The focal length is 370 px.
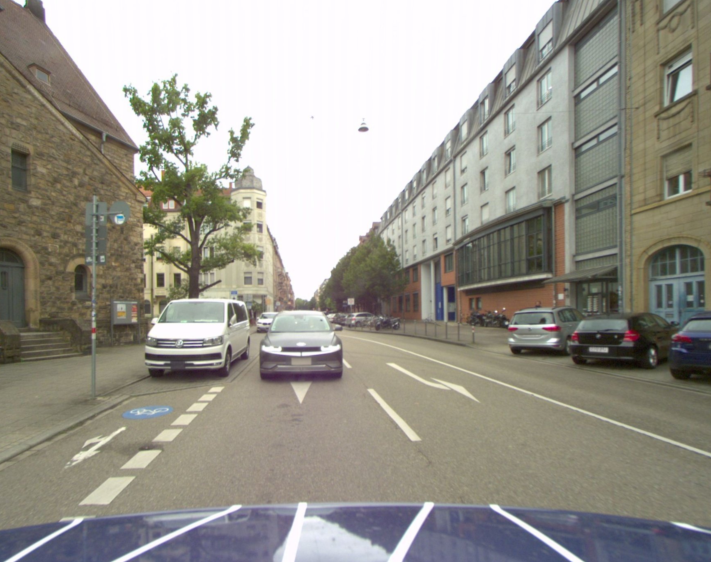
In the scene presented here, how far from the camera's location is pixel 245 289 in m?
49.9

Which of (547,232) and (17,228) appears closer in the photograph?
(17,228)

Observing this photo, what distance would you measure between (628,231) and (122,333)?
22.6 meters

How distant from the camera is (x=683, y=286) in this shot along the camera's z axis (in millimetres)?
16414

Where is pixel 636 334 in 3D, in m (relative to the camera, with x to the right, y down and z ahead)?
(6.74, 1.37, 10.20)

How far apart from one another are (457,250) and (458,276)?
7.92ft

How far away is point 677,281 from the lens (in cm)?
1655

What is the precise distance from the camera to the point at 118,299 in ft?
48.7

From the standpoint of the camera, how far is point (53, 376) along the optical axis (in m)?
8.18

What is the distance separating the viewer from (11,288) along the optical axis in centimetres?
1116

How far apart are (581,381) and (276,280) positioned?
68443mm

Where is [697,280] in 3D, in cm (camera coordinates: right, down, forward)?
(1235, 11, 1584)

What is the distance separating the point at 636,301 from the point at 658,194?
440 centimetres

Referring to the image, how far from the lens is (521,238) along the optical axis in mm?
25403

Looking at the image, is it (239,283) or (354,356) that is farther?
(239,283)

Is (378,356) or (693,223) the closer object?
(378,356)

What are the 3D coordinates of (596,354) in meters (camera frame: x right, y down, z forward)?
(6.14, 1.97, 10.62)

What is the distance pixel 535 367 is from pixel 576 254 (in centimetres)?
1234

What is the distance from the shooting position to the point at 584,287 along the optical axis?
22.0m

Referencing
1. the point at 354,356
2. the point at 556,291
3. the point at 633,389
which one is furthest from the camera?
the point at 556,291

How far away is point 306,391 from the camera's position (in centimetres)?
753

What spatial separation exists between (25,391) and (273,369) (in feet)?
17.0

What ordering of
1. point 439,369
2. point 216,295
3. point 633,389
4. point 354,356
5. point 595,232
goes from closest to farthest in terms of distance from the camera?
point 633,389 → point 439,369 → point 354,356 → point 595,232 → point 216,295
